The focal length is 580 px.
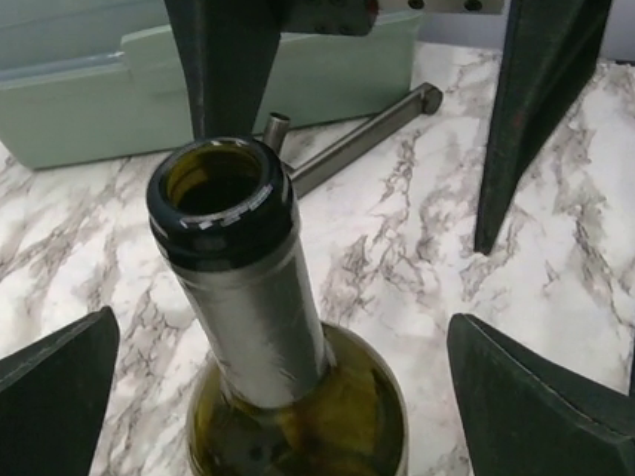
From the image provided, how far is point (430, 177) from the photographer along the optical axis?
52.1cm

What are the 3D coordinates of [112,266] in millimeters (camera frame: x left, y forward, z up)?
(176, 495, -24)

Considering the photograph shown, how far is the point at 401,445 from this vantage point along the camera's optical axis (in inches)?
7.27

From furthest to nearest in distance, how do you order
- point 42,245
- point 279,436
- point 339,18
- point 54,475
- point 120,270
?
point 42,245 → point 120,270 → point 339,18 → point 279,436 → point 54,475

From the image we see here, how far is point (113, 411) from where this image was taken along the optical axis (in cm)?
40.3

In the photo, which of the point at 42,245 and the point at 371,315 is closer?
the point at 371,315

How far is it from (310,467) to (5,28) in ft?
1.559

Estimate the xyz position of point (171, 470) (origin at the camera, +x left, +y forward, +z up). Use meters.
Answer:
(0.095, 0.369, -0.151)

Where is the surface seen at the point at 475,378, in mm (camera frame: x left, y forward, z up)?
(-34, 125, -31)

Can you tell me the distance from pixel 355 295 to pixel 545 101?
0.297 m

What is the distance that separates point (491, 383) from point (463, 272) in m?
0.342

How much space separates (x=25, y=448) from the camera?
0.099 meters

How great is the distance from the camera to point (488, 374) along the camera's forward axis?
0.117m

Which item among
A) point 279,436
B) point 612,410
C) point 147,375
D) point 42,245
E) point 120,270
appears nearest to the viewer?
point 612,410

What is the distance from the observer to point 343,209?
1.662 feet

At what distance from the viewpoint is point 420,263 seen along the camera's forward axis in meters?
0.459

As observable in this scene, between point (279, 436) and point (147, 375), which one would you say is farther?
point (147, 375)

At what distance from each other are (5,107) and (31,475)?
501 mm

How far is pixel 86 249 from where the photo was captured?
1.674ft

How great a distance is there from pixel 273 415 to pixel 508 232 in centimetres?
35.8

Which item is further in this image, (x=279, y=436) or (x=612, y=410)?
(x=279, y=436)

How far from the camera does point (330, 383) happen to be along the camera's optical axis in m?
0.163

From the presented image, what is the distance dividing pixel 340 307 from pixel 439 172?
16.7 centimetres
